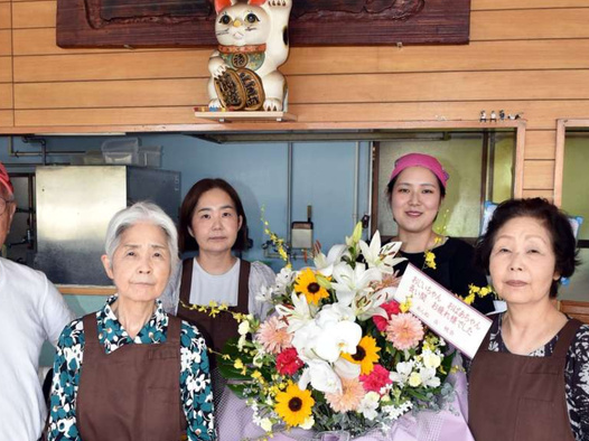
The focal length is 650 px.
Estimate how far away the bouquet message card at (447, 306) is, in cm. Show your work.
Edge pixels: (399, 280), (482, 341)
Physical size ~ 26.1 cm
Size in pixels = sqrt((482 - 399)**2 + (341 - 280)**2) = 103 px
Distance from the camera = focal length * physical size / size in pixels = 650 * 26.1 / 103 = 164.7 cm
